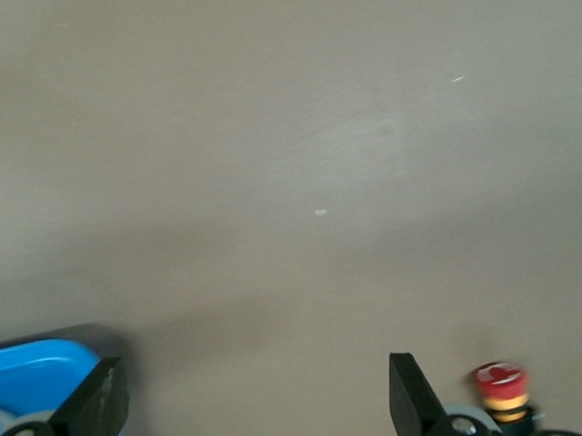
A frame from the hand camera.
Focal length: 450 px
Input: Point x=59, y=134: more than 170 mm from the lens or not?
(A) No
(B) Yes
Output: (B)
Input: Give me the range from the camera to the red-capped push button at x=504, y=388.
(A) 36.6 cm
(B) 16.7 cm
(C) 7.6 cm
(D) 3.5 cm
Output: (A)
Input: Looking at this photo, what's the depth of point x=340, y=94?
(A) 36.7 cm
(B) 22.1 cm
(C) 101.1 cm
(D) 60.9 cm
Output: (A)
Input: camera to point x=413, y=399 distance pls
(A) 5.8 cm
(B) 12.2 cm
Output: (B)
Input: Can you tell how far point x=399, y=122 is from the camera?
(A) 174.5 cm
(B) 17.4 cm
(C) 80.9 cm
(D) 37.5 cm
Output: (D)
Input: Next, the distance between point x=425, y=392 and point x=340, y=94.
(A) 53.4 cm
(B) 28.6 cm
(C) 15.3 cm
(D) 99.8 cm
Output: (B)
